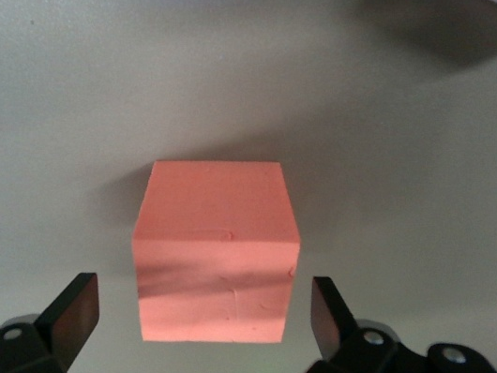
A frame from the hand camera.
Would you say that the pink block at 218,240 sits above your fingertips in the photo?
yes
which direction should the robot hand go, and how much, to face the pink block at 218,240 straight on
0.007 m to the right; 0.035 m up
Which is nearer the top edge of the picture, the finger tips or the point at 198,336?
the finger tips
